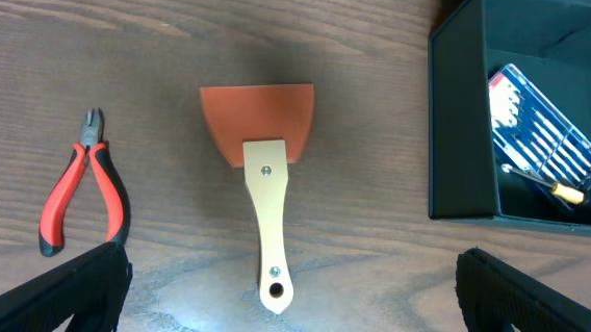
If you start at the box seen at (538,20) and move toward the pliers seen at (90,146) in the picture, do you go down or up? down
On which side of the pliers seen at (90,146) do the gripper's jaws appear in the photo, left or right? right
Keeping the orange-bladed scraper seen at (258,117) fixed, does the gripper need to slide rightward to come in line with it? No
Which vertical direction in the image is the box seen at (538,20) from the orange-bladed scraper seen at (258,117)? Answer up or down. up
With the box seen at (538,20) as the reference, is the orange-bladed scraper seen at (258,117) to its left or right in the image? left
